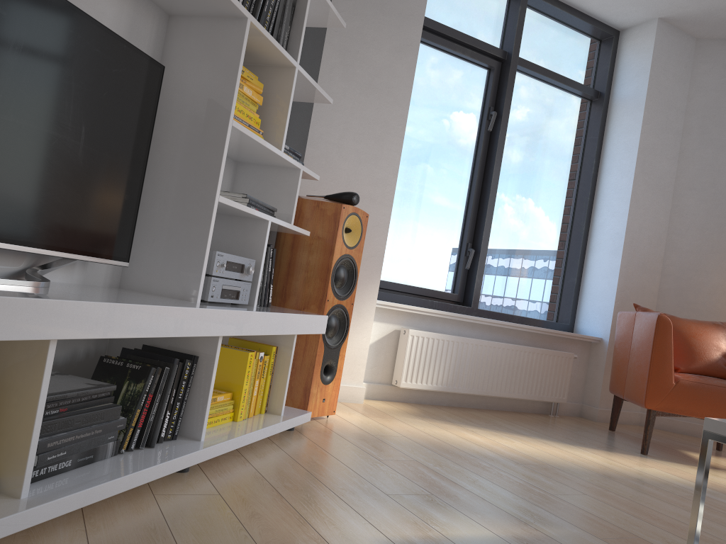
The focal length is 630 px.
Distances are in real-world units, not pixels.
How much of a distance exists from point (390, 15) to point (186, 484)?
2835 mm

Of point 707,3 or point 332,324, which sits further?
point 707,3

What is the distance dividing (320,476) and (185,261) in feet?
2.71

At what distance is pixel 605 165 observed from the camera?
4837mm

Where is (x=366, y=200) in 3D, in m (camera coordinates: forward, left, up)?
(3.58, -0.02, 0.41)

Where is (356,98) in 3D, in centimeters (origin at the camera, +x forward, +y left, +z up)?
(352, 4, 97)

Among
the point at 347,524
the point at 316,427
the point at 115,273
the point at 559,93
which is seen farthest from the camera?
the point at 559,93

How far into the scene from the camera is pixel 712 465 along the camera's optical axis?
138 inches

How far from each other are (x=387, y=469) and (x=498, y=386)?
2.02 m

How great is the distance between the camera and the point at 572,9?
470cm

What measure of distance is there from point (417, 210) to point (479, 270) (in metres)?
0.61

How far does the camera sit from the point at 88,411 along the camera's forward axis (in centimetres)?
154

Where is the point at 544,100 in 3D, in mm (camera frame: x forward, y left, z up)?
(4768, -1374, 1298)

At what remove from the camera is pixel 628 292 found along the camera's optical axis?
462cm

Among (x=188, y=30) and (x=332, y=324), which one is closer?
(x=188, y=30)

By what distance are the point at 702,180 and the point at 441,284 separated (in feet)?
7.18

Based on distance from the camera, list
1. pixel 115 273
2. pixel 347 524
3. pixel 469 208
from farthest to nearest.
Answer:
pixel 469 208 → pixel 115 273 → pixel 347 524

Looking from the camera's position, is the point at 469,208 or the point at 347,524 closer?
the point at 347,524

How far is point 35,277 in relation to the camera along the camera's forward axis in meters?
1.59

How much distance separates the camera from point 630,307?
4630 mm

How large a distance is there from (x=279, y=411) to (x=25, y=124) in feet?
4.79

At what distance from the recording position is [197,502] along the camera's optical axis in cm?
165

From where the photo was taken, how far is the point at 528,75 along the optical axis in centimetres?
469
